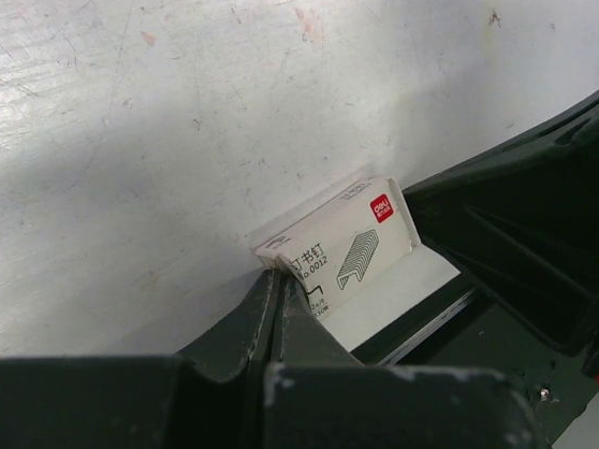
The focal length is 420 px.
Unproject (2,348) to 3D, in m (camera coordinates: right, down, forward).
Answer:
(-0.081, 0.034, 0.112)

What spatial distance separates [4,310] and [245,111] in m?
0.090

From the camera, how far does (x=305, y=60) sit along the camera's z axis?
0.483ft

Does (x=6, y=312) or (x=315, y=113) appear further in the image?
(x=315, y=113)

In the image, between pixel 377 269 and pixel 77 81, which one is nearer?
pixel 77 81

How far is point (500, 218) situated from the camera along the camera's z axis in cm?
13.5

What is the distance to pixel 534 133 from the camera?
131 mm

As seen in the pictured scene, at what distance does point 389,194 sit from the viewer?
152 mm

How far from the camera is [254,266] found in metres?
0.147

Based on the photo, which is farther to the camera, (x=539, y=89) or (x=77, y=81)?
(x=539, y=89)

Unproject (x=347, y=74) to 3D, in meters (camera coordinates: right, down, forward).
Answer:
(0.018, -0.055, 0.156)

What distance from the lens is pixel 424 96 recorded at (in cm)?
17.7

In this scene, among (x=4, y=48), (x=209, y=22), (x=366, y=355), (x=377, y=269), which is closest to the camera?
(x=4, y=48)

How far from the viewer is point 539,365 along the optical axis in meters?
0.251

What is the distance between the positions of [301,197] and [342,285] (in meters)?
0.035

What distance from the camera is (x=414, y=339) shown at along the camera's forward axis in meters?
0.204

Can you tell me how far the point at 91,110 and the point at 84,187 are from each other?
0.070 ft

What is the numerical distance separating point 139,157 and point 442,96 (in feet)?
0.422

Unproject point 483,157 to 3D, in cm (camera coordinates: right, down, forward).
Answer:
(6.3, -2.3, 14.5)

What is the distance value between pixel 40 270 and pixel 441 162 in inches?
6.23

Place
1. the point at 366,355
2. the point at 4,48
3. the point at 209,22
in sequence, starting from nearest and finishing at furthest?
the point at 4,48
the point at 209,22
the point at 366,355

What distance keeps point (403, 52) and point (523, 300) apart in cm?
10.3

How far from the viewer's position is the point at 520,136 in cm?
13.8
